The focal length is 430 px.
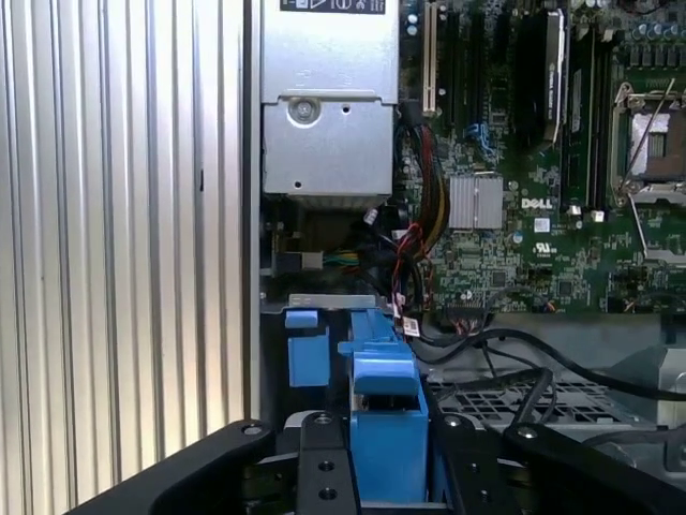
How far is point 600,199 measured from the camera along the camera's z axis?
343 mm

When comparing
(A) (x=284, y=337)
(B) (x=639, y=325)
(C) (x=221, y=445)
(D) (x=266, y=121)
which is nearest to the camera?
(C) (x=221, y=445)

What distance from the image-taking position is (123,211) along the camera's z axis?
35.3cm

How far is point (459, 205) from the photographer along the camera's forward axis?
0.346 metres

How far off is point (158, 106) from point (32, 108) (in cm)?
10.2

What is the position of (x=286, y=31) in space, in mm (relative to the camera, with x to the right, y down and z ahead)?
(-26, -109, 198)

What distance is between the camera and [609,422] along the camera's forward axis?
28.5cm

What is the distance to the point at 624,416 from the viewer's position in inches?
11.66

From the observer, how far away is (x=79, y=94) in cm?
34.8

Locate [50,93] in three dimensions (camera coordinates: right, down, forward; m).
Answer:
(-0.241, -0.140, 0.347)

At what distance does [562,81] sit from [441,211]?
0.118 metres

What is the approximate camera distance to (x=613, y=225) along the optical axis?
35.8 centimetres

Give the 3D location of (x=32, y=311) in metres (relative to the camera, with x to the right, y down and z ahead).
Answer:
(-0.262, 0.041, 0.355)

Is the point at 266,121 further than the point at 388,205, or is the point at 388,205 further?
the point at 388,205

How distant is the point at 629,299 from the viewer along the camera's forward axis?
1.183 feet

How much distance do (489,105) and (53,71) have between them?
1.183 ft

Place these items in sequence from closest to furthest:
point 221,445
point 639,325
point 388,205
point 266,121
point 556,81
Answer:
1. point 221,445
2. point 266,121
3. point 556,81
4. point 388,205
5. point 639,325

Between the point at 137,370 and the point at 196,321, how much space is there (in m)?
0.066

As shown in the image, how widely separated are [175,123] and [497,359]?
34.4cm

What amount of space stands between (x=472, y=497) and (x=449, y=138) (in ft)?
1.018

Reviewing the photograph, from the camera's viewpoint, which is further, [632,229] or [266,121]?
[632,229]

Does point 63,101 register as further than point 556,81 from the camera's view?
Yes

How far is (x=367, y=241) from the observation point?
0.342 m
